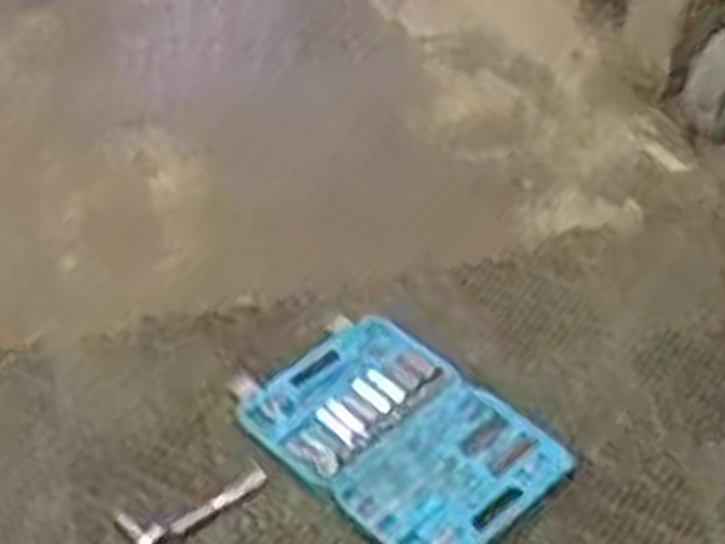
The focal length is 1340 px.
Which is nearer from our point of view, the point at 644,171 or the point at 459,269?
the point at 459,269

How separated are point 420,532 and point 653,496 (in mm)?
314

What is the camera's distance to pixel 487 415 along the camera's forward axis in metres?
1.794

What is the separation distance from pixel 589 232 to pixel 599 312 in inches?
5.97

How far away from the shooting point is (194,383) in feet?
6.102

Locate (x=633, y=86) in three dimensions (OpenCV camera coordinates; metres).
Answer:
(0.453, -0.311, 2.253)

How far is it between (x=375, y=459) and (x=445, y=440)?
9.5 cm

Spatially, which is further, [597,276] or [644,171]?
[644,171]

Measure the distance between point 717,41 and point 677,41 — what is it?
61 millimetres

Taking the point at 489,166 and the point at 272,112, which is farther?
the point at 272,112

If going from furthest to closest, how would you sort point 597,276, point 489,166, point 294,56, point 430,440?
point 294,56, point 489,166, point 597,276, point 430,440

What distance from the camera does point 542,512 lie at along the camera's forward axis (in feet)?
5.669

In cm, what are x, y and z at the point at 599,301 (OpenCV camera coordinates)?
(34.1, 4.2, 193.1)

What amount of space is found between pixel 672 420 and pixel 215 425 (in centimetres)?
61.7

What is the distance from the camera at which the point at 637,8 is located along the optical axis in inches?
89.63

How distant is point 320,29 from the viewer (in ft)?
7.942

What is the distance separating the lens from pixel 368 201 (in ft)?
6.739

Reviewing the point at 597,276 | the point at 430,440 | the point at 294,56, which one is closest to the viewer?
the point at 430,440

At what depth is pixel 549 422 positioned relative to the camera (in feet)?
5.972

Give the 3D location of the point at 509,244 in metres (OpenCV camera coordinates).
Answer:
(0.218, -0.041, 1.997)

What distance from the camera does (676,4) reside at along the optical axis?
84.50 inches

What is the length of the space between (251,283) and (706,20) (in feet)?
2.698

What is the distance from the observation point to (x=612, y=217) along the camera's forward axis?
205.1 cm
